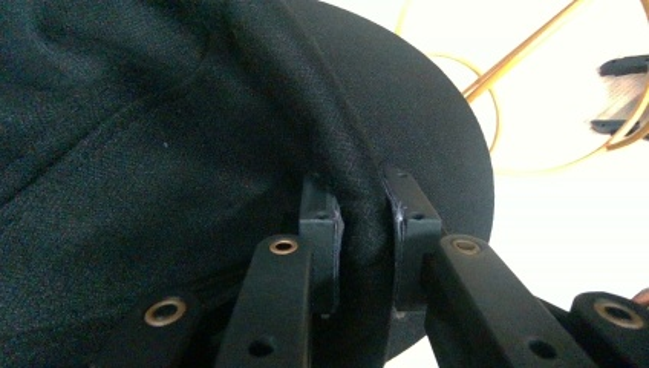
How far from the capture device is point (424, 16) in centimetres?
38.9

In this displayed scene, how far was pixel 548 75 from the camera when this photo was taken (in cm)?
38.1

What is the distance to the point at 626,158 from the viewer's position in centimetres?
37.4

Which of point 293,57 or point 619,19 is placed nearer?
point 293,57

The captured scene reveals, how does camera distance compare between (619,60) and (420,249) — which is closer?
(420,249)

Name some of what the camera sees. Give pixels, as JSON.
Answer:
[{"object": "brim", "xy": [429, 98]}]

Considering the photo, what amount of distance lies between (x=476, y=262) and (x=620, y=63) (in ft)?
1.486

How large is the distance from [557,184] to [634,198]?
8.6 cm

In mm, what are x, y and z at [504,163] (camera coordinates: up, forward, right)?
(23, 379, 208)

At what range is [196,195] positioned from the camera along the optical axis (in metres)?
0.118

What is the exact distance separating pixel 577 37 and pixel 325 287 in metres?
0.464

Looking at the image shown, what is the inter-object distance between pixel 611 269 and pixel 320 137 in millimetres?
444

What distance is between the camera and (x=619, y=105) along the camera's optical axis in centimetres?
37.7

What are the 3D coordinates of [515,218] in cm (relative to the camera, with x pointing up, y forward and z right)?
(-4.0, 37.5, 21.9)

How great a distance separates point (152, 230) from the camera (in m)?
0.109

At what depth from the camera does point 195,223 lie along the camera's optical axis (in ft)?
0.379

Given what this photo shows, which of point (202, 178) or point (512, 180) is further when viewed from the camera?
point (512, 180)

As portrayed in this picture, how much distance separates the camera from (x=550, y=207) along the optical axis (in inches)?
14.75
